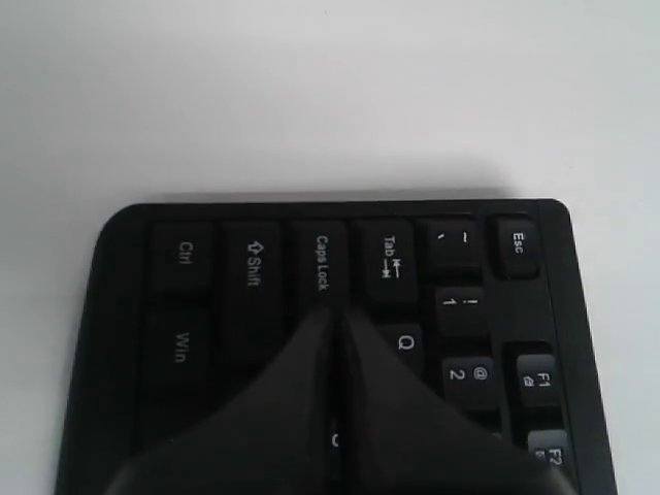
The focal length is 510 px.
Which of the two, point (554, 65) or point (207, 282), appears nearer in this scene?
point (207, 282)

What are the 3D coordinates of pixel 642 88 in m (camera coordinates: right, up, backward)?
(0.120, 0.053, -0.196)

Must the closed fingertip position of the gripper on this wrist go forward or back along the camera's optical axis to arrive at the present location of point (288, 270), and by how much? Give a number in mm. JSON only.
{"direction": "forward", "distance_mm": 20}

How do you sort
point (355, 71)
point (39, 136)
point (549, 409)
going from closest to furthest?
point (549, 409) < point (39, 136) < point (355, 71)

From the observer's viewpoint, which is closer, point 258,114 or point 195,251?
point 195,251

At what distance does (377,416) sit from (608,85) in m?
0.178

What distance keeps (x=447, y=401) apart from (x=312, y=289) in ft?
0.149

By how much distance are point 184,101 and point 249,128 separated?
0.023m

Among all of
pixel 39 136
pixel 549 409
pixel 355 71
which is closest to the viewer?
pixel 549 409

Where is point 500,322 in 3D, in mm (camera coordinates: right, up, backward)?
(48, -27, -143)

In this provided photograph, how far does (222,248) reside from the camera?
140 millimetres

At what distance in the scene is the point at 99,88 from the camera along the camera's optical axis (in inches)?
6.64

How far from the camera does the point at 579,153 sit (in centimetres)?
18.5

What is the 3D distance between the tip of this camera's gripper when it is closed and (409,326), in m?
0.028

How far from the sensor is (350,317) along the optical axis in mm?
108

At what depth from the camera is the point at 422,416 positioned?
0.227ft

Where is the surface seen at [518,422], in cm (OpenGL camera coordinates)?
(5.0, -5.1, -13.5)

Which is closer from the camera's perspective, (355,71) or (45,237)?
(45,237)

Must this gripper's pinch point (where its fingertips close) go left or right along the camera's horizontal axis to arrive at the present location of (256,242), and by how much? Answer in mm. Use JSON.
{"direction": "left", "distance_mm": 22}

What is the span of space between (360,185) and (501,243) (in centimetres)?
5.0

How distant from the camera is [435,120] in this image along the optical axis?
7.13 inches

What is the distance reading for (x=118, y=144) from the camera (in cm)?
16.4

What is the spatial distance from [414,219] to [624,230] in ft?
0.274

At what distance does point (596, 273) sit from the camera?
17.3cm

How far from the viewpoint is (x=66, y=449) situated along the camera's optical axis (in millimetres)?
129

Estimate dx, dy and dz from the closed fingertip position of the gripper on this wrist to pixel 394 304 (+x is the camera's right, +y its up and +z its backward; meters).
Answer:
(0.016, 0.012, -0.019)
